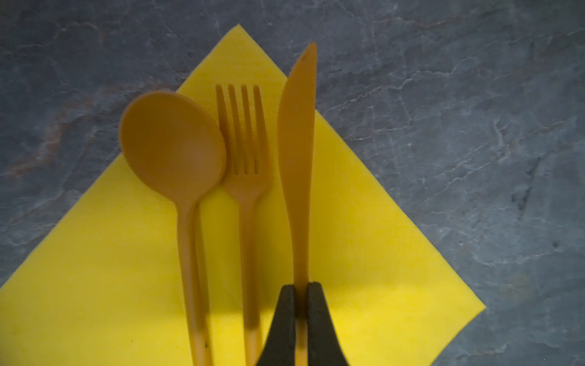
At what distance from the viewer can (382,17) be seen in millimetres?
100

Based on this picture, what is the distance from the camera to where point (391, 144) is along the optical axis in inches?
4.25

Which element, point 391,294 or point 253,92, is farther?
point 391,294

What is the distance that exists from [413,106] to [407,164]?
0.091 feet

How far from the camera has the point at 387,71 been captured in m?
0.10

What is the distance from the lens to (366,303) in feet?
0.38

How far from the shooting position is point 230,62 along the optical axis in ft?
0.31

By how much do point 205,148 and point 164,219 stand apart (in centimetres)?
4.1

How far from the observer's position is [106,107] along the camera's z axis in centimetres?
9.4

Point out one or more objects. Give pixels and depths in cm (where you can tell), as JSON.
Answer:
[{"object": "fork", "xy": [245, 158], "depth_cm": 9.8}, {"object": "spoon", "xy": [172, 146], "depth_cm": 8.6}, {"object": "knife", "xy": [298, 142]}, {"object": "paper napkin", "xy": [364, 253], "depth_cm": 11.2}]

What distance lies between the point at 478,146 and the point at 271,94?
0.374 feet

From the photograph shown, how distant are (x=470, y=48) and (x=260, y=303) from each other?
6.51 inches

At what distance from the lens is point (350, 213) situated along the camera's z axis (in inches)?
4.29

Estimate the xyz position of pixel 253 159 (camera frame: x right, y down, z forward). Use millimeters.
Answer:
(-20, -9, 99)

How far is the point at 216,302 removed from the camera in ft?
0.35

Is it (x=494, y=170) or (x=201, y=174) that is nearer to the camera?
(x=201, y=174)

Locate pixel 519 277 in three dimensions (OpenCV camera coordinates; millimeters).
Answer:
(136, 55, 125)
